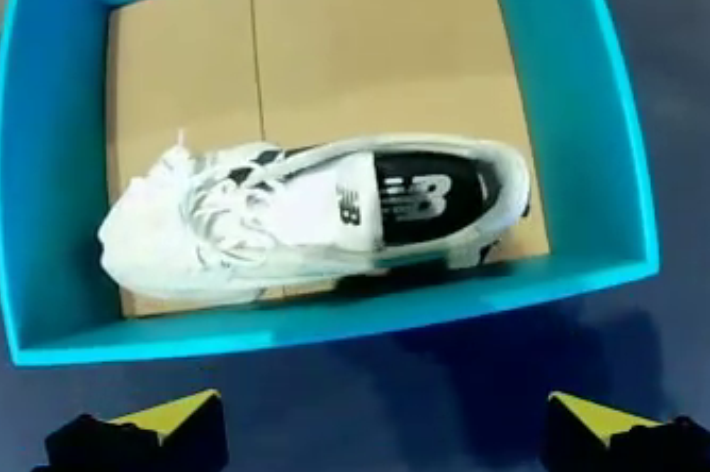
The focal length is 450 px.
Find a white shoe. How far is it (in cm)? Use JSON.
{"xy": [317, 215], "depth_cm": 23.6}
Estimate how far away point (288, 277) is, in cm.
24.2
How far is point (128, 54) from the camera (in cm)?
32.5
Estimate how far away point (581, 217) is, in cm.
28.0
